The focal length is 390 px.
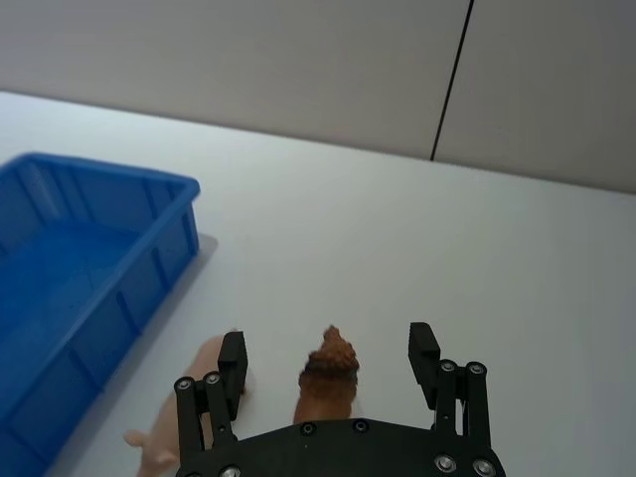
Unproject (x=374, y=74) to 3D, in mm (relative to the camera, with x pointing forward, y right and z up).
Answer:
(470, 70, 199)

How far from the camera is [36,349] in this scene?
0.286 metres

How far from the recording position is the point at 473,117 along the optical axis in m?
0.471

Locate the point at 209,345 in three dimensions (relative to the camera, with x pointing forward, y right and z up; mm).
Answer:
(250, -68, -68)

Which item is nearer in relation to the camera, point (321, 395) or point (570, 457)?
point (321, 395)

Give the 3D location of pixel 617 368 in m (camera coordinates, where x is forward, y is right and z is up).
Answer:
(0.298, 0.232, -0.099)

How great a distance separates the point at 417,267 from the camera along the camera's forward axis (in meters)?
0.372

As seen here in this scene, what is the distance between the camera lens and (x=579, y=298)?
1.145ft

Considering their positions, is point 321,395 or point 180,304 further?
point 180,304

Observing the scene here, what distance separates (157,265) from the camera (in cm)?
30.4

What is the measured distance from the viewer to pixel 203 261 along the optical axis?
367 mm

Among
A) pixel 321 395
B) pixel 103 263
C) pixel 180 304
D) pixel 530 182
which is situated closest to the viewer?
pixel 321 395

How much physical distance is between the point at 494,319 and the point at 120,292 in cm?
29.1

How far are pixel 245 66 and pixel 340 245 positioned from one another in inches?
11.23

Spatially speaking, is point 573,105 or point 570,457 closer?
point 570,457

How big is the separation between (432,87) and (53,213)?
43.5 cm

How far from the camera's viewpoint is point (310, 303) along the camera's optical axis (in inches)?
13.25

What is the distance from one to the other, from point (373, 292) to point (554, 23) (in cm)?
32.8

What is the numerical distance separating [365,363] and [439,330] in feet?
0.236

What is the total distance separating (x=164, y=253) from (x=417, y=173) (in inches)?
12.46

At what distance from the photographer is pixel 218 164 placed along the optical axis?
491mm

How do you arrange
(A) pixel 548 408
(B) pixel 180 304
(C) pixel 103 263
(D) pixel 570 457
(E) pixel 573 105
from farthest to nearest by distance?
(E) pixel 573 105 > (C) pixel 103 263 > (B) pixel 180 304 > (A) pixel 548 408 > (D) pixel 570 457

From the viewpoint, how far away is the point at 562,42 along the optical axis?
1.307 feet
